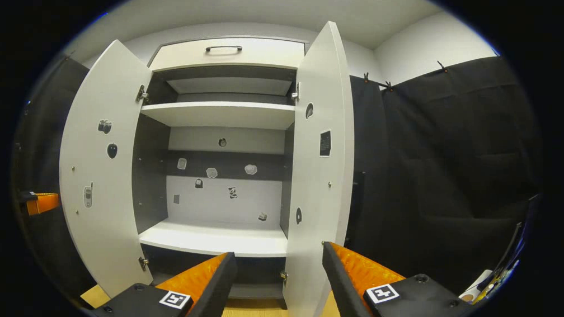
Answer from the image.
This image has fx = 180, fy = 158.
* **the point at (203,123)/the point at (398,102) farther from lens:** the point at (398,102)
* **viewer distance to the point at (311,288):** 250 millimetres
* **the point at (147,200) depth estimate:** 511 millimetres
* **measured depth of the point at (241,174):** 774 millimetres
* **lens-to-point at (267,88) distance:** 695 millimetres
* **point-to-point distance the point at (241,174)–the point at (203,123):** 303 millimetres
